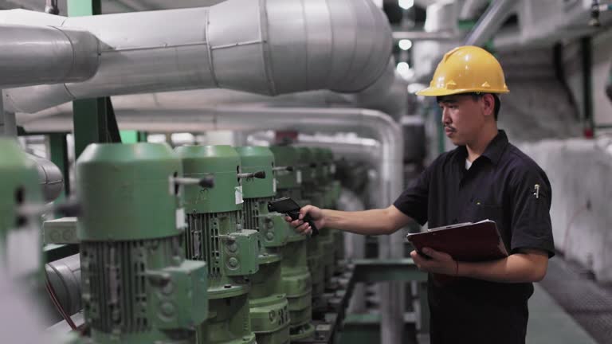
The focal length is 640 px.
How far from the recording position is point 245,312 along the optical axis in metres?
2.18

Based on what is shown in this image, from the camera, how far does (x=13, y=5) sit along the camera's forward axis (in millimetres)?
3043

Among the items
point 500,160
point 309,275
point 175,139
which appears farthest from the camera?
point 175,139

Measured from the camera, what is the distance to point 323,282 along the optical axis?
406 cm

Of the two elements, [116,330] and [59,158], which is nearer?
[116,330]

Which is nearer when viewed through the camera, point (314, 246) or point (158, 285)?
point (158, 285)

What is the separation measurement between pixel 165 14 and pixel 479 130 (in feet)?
4.09

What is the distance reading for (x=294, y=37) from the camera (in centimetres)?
233

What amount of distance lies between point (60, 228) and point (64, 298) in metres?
0.93

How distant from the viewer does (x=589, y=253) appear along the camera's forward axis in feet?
16.1

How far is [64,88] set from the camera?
2686 mm

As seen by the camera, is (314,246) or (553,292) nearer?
(314,246)

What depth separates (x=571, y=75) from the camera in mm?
9250

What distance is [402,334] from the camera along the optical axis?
5.60 m

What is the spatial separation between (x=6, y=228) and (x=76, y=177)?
0.48m

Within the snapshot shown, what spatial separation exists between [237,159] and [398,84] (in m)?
3.83

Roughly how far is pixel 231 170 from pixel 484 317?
94cm

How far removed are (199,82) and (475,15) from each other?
14.8 ft

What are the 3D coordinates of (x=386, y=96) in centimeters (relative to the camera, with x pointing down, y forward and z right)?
(-61, 523, 65)

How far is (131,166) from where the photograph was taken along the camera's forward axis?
1.40m

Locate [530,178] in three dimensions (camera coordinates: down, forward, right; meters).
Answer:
(0.02, 1.93, 0.68)

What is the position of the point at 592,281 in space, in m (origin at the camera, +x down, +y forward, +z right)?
(0.82, 4.82, 2.15)

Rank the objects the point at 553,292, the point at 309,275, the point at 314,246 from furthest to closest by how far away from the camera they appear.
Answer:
the point at 553,292
the point at 314,246
the point at 309,275
